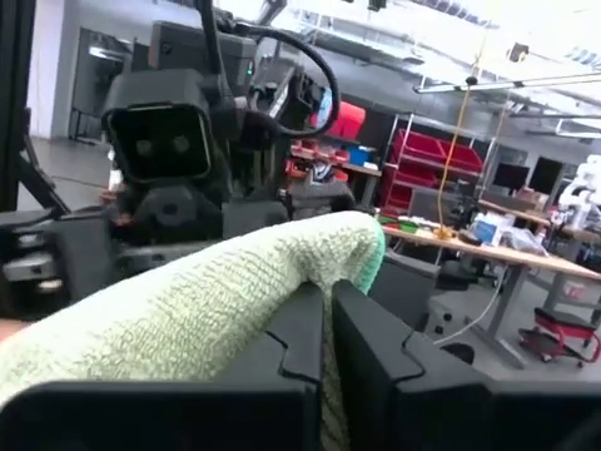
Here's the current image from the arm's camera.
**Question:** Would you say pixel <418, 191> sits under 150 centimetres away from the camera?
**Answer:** No

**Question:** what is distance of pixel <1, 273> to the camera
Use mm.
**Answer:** About 194 millimetres

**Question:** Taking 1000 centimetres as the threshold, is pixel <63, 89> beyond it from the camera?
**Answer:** No

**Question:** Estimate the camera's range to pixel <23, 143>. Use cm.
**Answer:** About 49.6 centimetres

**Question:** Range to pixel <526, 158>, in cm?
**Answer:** About 496.7 centimetres

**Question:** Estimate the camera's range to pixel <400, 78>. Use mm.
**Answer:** About 5084 millimetres

